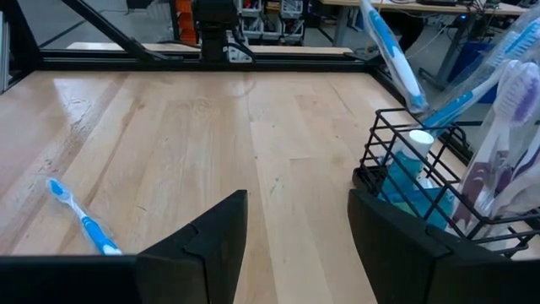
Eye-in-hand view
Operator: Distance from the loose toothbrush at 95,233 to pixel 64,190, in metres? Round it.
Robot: Approximately 0.07 m
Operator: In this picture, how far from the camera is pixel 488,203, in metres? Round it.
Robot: Approximately 0.18 m
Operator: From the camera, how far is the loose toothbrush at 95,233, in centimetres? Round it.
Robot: Approximately 25 cm
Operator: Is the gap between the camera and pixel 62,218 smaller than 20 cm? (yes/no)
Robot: No
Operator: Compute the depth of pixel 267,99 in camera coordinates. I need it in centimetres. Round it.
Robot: Approximately 51 cm
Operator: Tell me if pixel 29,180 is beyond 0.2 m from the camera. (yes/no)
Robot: Yes
